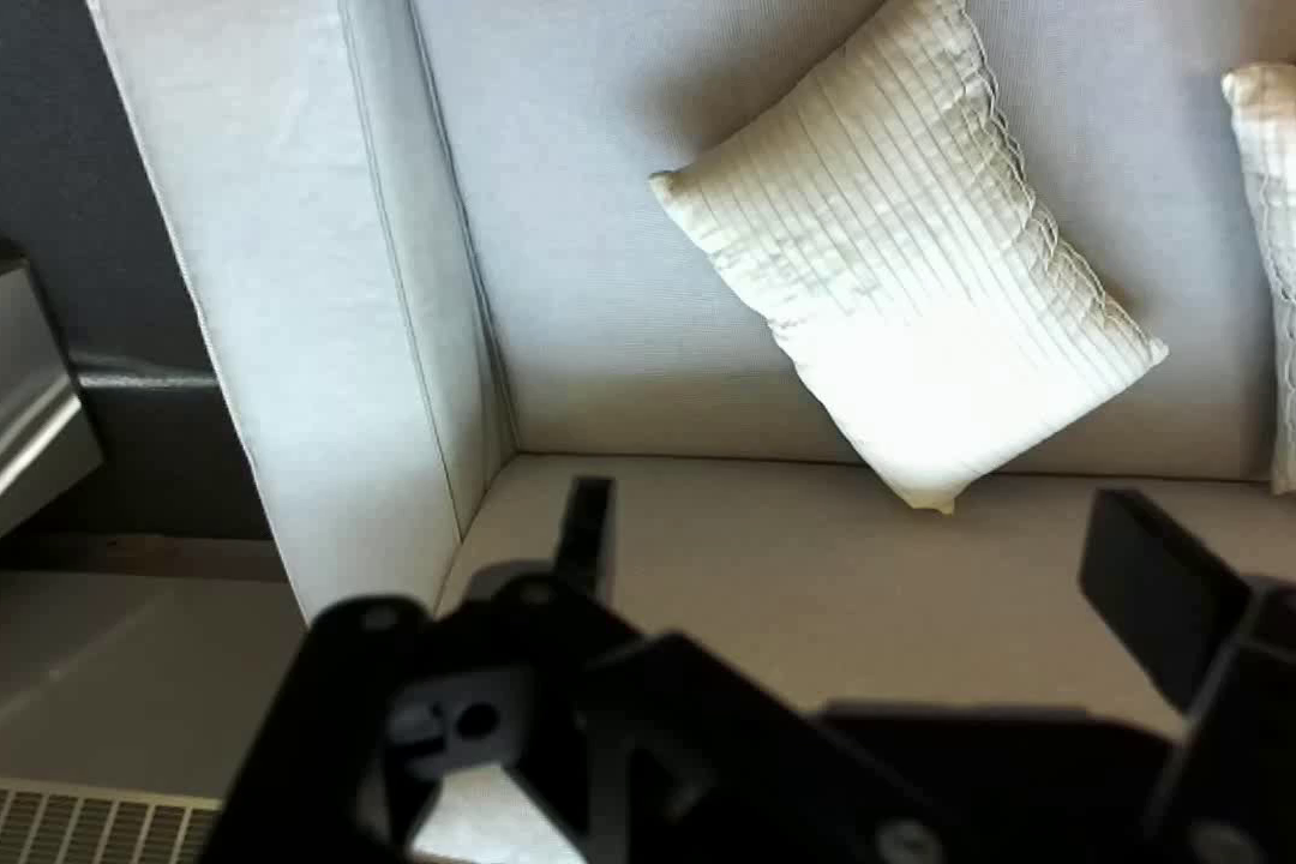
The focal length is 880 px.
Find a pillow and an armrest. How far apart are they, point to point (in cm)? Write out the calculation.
Pillow: pixel (874, 229), depth ~ 68.8 cm
Armrest: pixel (276, 97), depth ~ 75.3 cm
Offset across the image ~ 51.2 cm
Depth offset = 75.3 - 68.8 = 6.5 cm
Straight-line distance = sqrt(offset across the image**2 + depth offset**2) = sqrt(51.2**2 + 6.5**2) = 51.6 cm
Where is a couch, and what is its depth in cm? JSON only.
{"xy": [485, 340], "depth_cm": 93.9}
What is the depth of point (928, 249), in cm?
69.0
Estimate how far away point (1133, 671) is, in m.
0.70
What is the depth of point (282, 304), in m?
0.85
